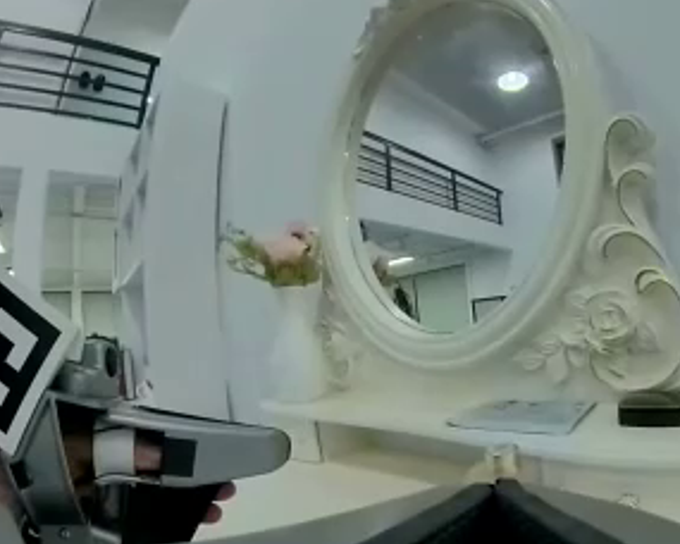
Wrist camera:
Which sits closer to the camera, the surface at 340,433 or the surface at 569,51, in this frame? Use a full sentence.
In this photo, of the surface at 340,433 and the surface at 569,51, the one closer to the camera is the surface at 569,51.
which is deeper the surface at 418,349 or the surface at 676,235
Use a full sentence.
Comparing the surface at 418,349 with the surface at 676,235, the object at greater depth is the surface at 418,349.
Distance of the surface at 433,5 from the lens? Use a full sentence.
The surface at 433,5 appears at a camera distance of 0.572 m.
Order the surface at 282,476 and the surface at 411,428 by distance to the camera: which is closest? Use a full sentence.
Between the surface at 282,476 and the surface at 411,428, the one more in the foreground is the surface at 411,428.
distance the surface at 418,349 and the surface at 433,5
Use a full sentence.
The segment joining the surface at 418,349 and the surface at 433,5 has a length of 0.600 m.
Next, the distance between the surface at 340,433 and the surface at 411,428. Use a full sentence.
The surface at 340,433 and the surface at 411,428 sit about 0.221 m from each other.
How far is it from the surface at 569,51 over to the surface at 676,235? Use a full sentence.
The distance separating the surface at 569,51 and the surface at 676,235 is roughly 0.271 m.
